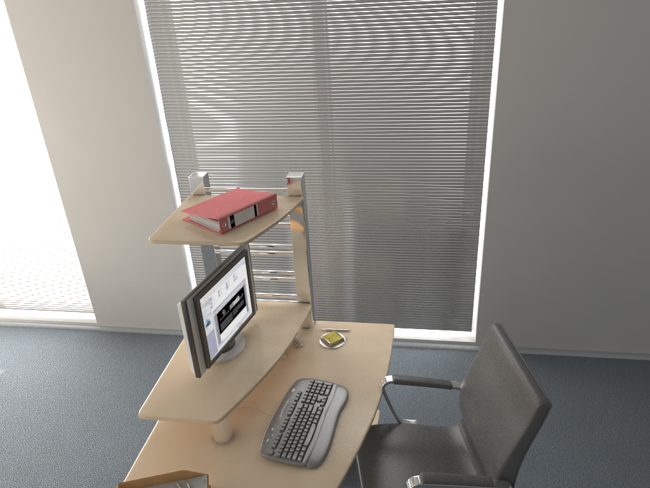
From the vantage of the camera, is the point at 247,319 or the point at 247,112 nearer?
the point at 247,319

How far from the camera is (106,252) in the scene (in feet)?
13.0

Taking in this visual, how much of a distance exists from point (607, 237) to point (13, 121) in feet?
12.5

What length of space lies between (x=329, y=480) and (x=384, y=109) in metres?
2.07

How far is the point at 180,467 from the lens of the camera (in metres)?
2.16

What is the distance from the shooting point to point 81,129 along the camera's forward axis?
356 cm

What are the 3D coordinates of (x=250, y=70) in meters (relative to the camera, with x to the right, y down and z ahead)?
(-0.44, -1.01, 3.29)

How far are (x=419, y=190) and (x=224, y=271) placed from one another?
155 cm

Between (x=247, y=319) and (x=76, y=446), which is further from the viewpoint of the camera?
(x=76, y=446)

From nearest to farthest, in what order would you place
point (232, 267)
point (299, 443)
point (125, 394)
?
point (299, 443)
point (232, 267)
point (125, 394)

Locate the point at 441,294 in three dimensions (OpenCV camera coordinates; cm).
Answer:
(78, 34, 379)

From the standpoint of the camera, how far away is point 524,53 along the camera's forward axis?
296 cm

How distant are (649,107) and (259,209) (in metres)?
2.16

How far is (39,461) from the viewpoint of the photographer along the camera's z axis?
318 centimetres

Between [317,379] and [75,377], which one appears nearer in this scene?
[317,379]

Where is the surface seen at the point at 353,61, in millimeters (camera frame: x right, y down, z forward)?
(159, -1029, 3174)

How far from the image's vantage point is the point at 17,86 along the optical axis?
369 cm

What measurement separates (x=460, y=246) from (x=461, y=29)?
1.31m

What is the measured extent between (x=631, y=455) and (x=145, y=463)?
2479 millimetres

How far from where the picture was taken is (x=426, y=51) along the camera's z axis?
3095mm

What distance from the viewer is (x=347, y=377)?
8.44ft

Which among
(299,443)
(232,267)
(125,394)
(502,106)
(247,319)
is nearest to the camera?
(299,443)

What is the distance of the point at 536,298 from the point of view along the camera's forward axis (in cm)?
361
